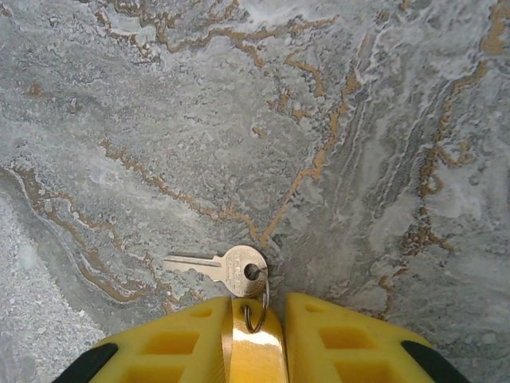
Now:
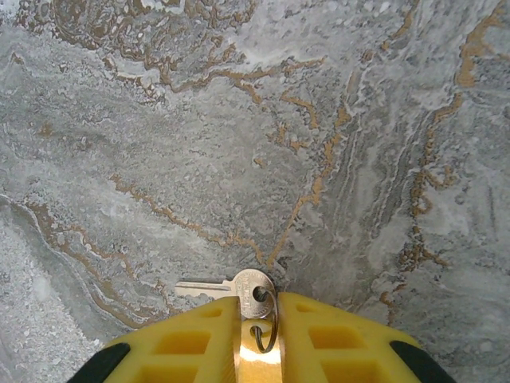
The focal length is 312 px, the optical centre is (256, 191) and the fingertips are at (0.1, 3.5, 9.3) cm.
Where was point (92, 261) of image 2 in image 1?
[80, 230]
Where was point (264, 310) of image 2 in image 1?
[255, 289]
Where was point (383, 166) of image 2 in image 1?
[393, 140]
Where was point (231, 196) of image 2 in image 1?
[226, 167]
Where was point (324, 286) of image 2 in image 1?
[320, 266]
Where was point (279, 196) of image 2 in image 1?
[277, 169]
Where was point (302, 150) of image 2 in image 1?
[305, 120]
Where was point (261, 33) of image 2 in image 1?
out of view
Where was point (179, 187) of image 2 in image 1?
[172, 155]
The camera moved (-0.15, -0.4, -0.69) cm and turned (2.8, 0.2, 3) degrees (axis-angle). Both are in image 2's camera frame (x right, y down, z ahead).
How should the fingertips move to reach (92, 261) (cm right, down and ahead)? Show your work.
Match in image 1: (80, 230)
Lens distortion: small
With the camera's turn undone = (80, 230) rotated by (-2.8, -0.2, -3) degrees = (80, 255)
Disparity in x = 80 - 92 = -12 px
Pixels from centre = 80 - 256 = -176 px
Depth = (focal length * move right - pixels from centre * move ahead) / disparity = (312 * (-0.15) - (-176) * (-0.69)) / (-12) = (-46.8 - 121.44) / (-12) = -168.24 / (-12) = 14.0 cm
Right of the camera = (x - centre x) * depth / focal length = (92 - 256) * 14.0 / 312 = -7.4 cm
Down from the camera = (y - centre y) * depth / focal length = (261 - 191) * 14.0 / 312 = 3.1 cm
From the fingertips = (right, down, depth) - fingertips = (-7.4, 3.1, 14.0) - (0.1, 3.5, 9.3) = (-7.5, -0.4, 4.7) cm
Between the fingers? no
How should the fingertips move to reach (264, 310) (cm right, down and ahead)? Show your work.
Match in image 1: (255, 289)
Lens distortion: small
With the camera's turn undone = (255, 289) rotated by (-2.8, -0.2, -3) degrees = (260, 306)
Disparity in x = 260 - 264 = -4 px, too small to triangulate
Estimated depth ~ 10.4 cm
Right of the camera = (x - centre x) * depth / focal length = (264 - 256) * 10.4 / 312 = 0.3 cm
Down from the camera = (y - centre y) * depth / focal length = (310 - 191) * 10.4 / 312 = 4.0 cm
From the fingertips = (right, down, depth) - fingertips = (0.3, 4.0, 10.4) - (0.1, 3.5, 9.3) = (0.2, 0.5, 1.1) cm
Between the fingers? maybe
